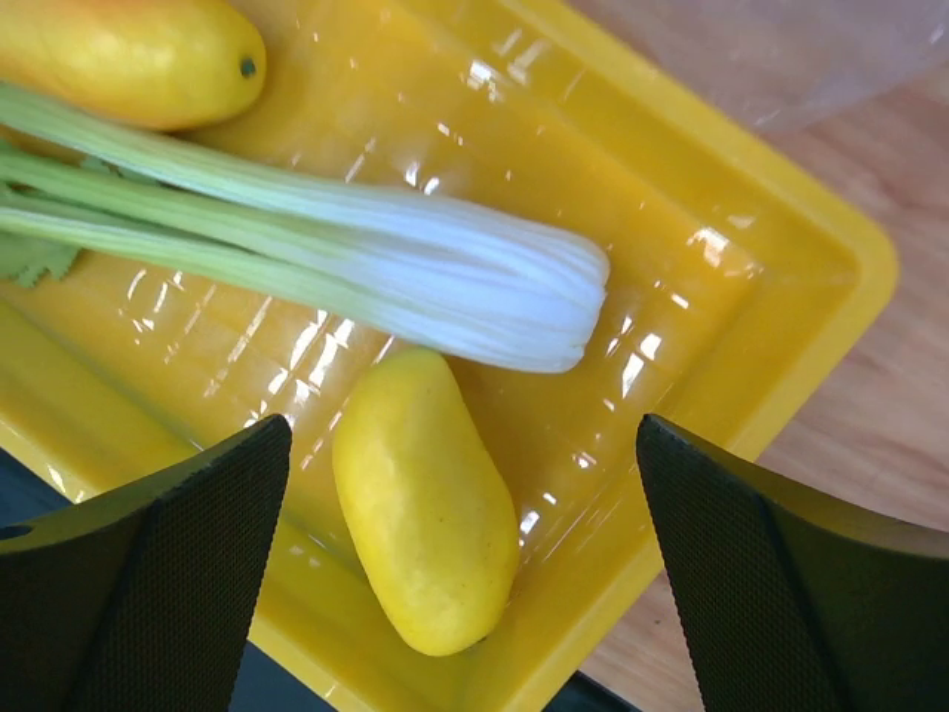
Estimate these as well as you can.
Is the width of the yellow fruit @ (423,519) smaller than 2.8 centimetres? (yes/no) No.
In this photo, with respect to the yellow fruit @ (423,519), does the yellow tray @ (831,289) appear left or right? Right.
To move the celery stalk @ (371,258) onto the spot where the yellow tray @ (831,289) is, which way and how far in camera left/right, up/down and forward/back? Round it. 16 centimetres right; 1 centimetre down; 3 centimetres back.
